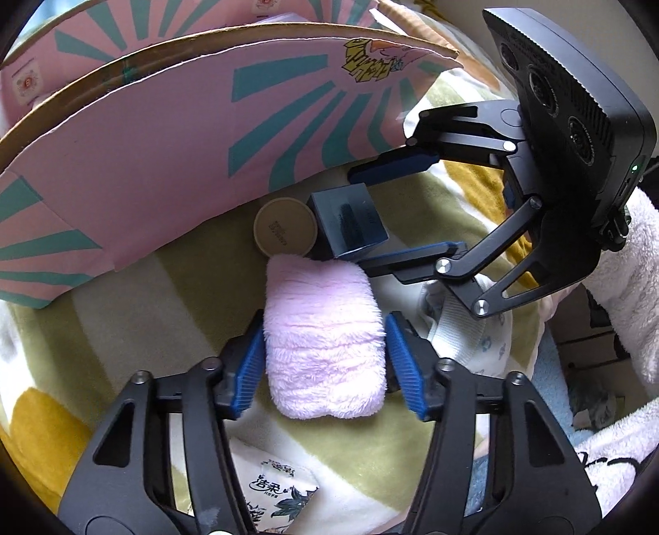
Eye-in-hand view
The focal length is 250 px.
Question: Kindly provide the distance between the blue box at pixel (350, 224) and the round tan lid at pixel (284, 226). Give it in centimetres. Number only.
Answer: 3

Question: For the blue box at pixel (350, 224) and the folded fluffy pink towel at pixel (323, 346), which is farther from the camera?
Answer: blue box

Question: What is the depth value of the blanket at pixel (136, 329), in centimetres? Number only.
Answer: 10

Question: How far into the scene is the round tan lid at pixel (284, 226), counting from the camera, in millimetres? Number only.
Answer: 131

